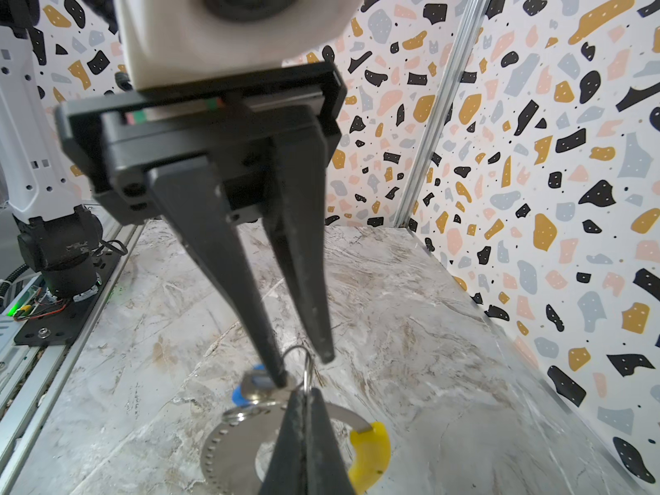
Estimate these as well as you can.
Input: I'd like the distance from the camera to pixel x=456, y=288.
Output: Around 26.5 inches
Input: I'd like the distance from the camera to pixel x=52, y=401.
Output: Around 12.0 inches
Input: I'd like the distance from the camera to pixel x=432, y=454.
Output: Around 14.4 inches
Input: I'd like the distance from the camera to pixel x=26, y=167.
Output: Around 11.7 inches
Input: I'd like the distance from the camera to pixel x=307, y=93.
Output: Around 4.3 inches
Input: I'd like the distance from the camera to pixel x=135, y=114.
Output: Around 3.3 inches
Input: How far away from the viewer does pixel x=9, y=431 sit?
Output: Around 10.8 inches
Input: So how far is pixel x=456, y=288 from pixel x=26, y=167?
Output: Around 30.5 inches
